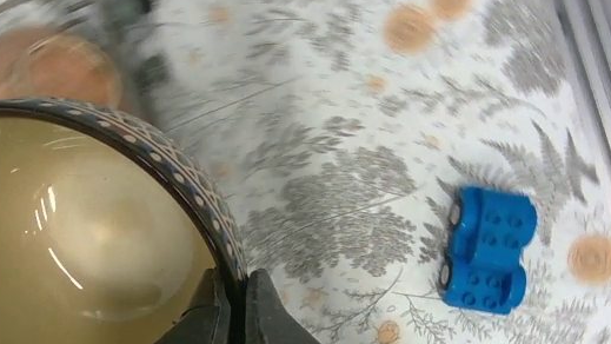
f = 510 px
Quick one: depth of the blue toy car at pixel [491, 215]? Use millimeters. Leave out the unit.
376
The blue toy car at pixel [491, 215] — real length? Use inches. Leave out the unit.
3.7
